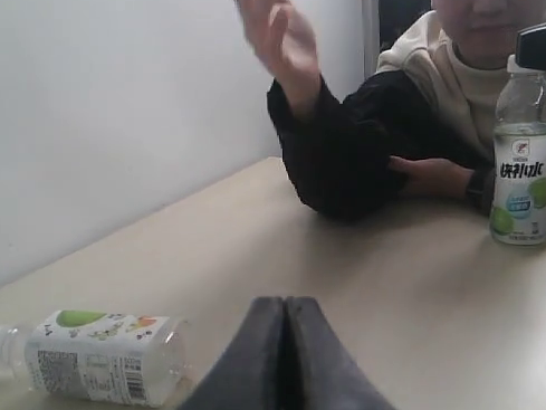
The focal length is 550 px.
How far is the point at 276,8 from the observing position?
49.7 cm

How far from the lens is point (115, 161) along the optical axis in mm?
822

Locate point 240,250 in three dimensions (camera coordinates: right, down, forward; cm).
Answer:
(-4.3, 6.0, 72.8)

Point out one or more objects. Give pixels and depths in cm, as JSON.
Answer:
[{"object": "lime-print bottle", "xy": [521, 161], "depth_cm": 61.0}]

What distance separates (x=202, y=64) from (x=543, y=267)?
62.8 cm

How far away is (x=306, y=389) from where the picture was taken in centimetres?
8.2

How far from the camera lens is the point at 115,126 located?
0.811m

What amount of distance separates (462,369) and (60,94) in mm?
582

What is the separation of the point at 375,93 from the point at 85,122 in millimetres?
432

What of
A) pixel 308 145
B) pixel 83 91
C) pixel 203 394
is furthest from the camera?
pixel 83 91

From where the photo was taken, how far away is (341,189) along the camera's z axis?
27.91 inches

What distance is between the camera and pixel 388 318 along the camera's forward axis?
1.788 ft

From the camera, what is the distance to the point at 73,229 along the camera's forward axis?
77.9 cm

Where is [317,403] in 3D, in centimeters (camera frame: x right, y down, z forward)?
(0.6, 2.8, 7.7)

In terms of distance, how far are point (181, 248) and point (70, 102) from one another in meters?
0.245

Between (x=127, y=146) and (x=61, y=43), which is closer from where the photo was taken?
(x=61, y=43)

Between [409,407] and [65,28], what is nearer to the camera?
[409,407]

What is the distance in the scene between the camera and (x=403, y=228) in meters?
0.748
